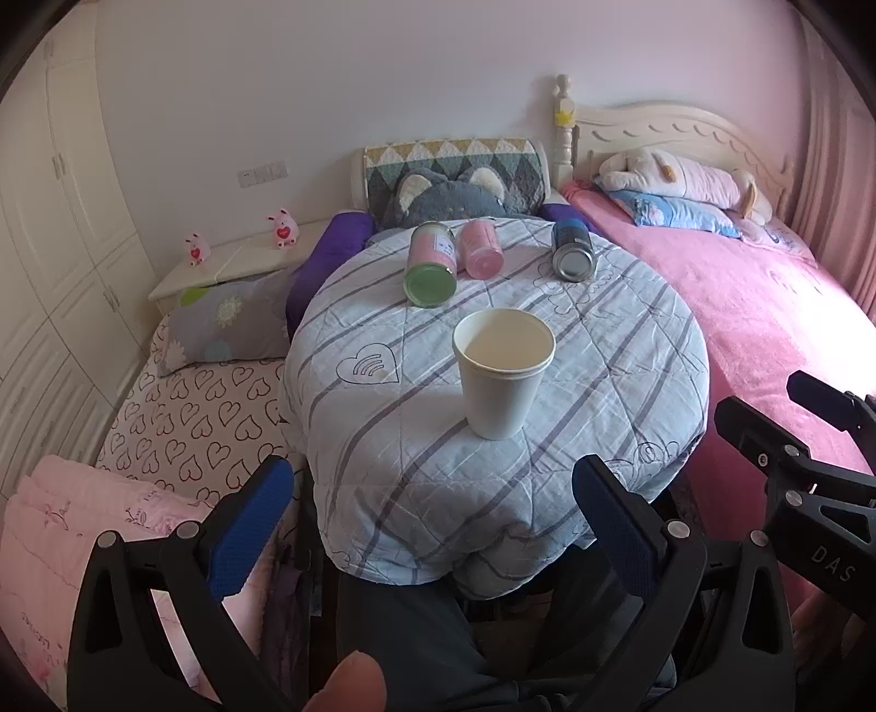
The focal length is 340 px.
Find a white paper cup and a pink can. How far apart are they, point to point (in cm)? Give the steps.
White paper cup: pixel (502, 372), depth ≈ 21.2 cm
Pink can: pixel (480, 248), depth ≈ 43.1 cm
Difference across the image ≈ 15.8 cm
Depth difference = 43.1 − 21.2 = 21.9 cm
Total distance = √(difference across the image² + depth difference²) = √(15.8² + 21.9²) = 27.0 cm
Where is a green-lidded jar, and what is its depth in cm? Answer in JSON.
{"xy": [431, 263], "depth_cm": 38.5}
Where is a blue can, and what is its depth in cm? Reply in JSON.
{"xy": [572, 248], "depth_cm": 41.5}
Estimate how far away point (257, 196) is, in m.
1.28
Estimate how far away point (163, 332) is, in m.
1.11
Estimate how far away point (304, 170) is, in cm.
122.2
